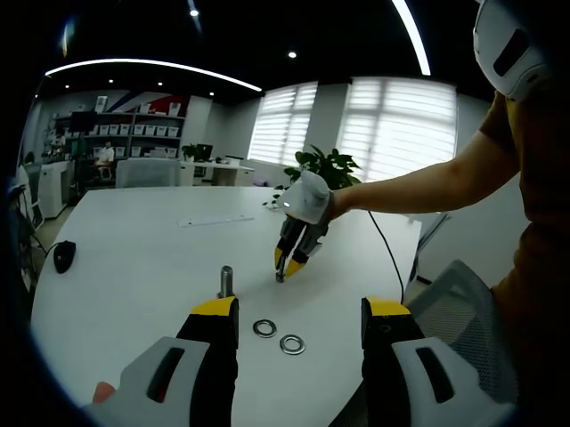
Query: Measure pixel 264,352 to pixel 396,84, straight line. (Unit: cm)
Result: approx 285 centimetres
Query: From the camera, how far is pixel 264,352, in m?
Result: 0.20 metres or so.
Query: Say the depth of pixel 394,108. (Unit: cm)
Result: That's 183 centimetres.
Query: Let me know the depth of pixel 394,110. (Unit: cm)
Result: 184 centimetres, roughly.
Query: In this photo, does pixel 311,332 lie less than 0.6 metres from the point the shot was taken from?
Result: yes
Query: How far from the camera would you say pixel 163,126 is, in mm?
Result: Depth: 2515 millimetres.
